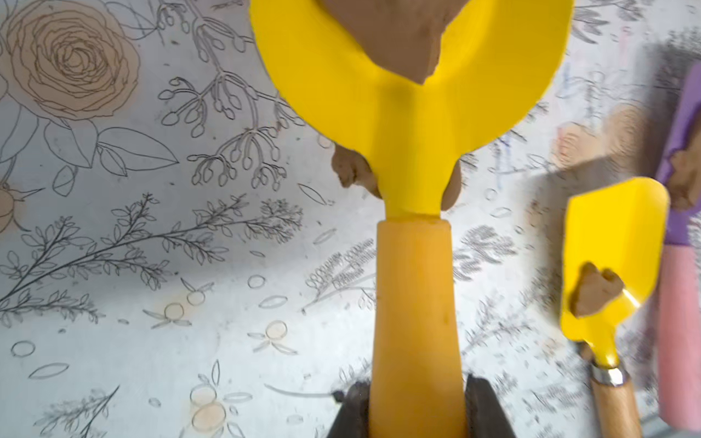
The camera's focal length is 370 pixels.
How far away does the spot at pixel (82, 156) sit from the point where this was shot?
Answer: 152 mm, roughly.
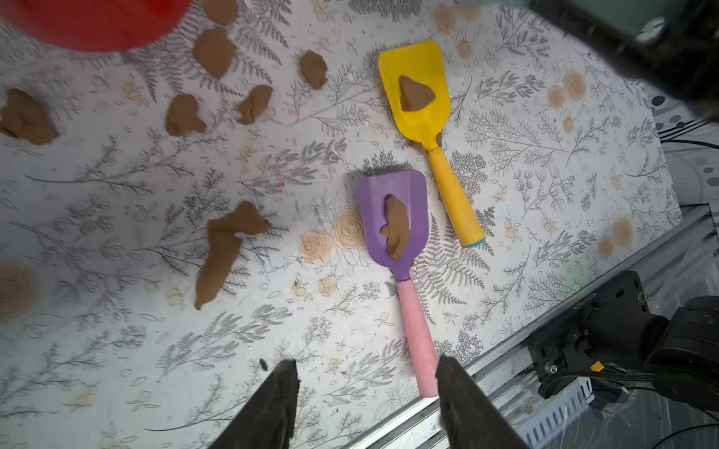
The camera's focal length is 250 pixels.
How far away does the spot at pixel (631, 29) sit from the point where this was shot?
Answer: 110 mm, roughly.
